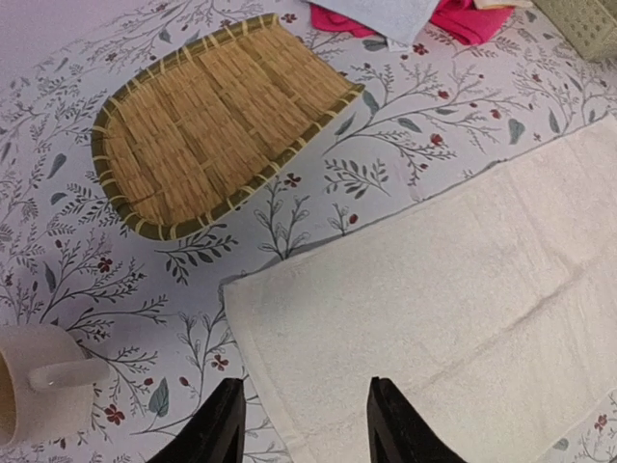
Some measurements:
> how far between the spot at pixel (549, 441) and the spot at pixel (254, 293)
A. 8.7cm
B. 15.7cm
C. 50.8cm
D. 28.2cm
D
> Compute the depth of the spot at pixel (254, 293) in camera coordinates.
A. 23.1cm
B. 14.6cm
C. 36.6cm
A
> Tell me whether the spot at pixel (43, 300) is closer to the camera than the spot at pixel (496, 100).
A. No
B. Yes
B
> What distance is the spot at pixel (549, 441) from the camera at?
A. 18.5cm
B. 60.3cm
C. 33.4cm
A
> Estimate, in the real 3D scene, the distance from the spot at pixel (496, 100) to the spot at pixel (255, 141).
A. 23.3cm
B. 50.4cm
C. 5.0cm
D. 10.8cm
A
> Is it more than 52cm from the camera to the spot at pixel (255, 141)?
A. Yes
B. No
B
